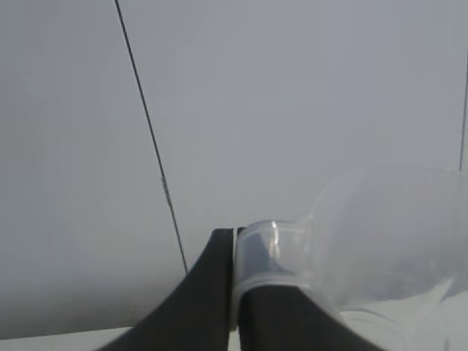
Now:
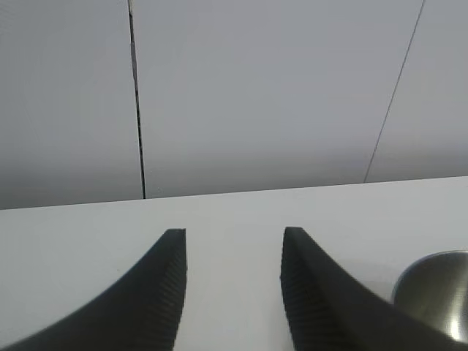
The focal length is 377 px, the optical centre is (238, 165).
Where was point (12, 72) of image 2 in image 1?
[64, 222]
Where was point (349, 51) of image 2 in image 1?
[383, 152]
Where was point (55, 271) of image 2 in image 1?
out of view
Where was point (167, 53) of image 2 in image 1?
[190, 186]
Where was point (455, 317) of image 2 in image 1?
out of view
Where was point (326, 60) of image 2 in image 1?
[358, 165]
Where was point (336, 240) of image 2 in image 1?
out of view
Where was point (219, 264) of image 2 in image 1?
out of view
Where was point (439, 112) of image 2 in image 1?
out of view
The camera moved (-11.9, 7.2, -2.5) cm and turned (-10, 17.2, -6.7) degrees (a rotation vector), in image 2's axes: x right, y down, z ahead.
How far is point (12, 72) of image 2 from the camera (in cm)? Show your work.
Match in image 1: (64, 222)
Lens distortion: small
With the camera's turn undone = (64, 222) rotated by (10, -17.2, 6.7) degrees = (-102, 128)
Disparity in x = -102 - 12 = -114 px
Pixels from centre = -102 - 238 = -340 px
Depth = (focal length · move right - pixels from centre · move ahead) / disparity = (377 · (-11.9) - (-340) · (-2.5)) / (-114) = (-4486.3 - 850) / (-114) = -5336.3 / (-114) = 46.8 cm
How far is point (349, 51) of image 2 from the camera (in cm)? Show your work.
Match in image 1: (383, 152)
Lens distortion: small
With the camera's turn undone = (383, 152) rotated by (10, -17.2, 6.7) degrees = (269, 98)
Disparity in x = 269 - 349 = -80 px
Pixels from centre = 269 - 238 = 31 px
Depth = (focal length · move right - pixels from centre · move ahead) / disparity = (377 · (-11.9) - 31 · (-2.5)) / (-80) = (-4486.3 - (-77.5)) / (-80) = -4408.8 / (-80) = 55.1 cm
